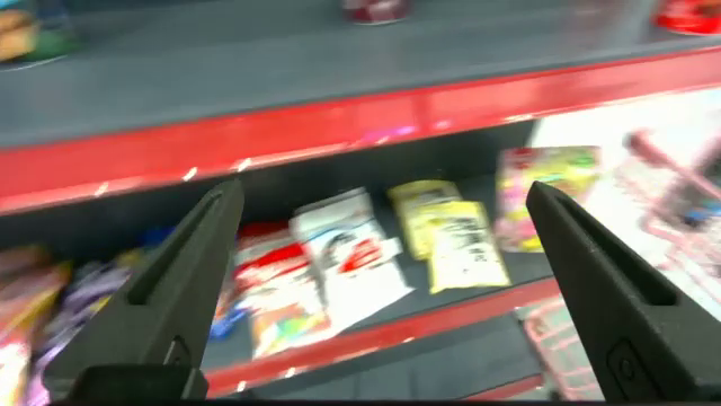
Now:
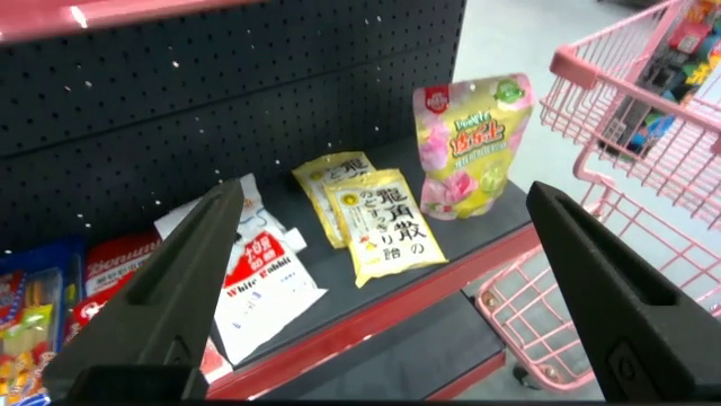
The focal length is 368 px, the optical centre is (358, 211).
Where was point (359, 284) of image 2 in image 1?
[434, 291]
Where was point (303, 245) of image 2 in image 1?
[400, 251]
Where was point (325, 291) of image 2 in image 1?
[413, 289]
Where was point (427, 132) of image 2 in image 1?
[507, 183]
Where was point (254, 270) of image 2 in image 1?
[360, 264]
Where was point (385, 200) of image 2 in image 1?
[464, 227]
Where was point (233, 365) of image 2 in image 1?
[339, 330]
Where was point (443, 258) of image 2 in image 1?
[507, 282]
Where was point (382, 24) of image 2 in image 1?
hidden
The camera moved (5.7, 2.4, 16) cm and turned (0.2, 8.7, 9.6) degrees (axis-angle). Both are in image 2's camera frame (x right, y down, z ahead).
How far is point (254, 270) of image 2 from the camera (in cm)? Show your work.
In image 1: (360, 264)
Lens distortion: small
Corrected for the turn = (360, 264) rotated by (-0.2, -8.7, -9.6) degrees = (313, 269)
Shift in x = 313 - 254 = 59 px
Pixels from centre = 313 - 358 = -45 px
Depth = (focal length · move right - pixels from centre · move ahead) / shift = (368 · 5.7 - (-45) · 16) / 59 = (2097.6 - (-720)) / 59 = 2817.6 / 59 = 47.8 cm
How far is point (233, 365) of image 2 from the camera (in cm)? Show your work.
In image 1: (339, 330)
Lens distortion: small
Corrected for the turn = (339, 330) rotated by (-0.2, -8.7, -9.6) degrees = (303, 340)
Shift in x = 303 - 233 = 70 px
Pixels from centre = 303 - 358 = -55 px
Depth = (focal length · move right - pixels from centre · move ahead) / shift = (368 · 5.7 - (-55) · 16) / 70 = (2097.6 - (-880)) / 70 = 2977.6 / 70 = 42.5 cm
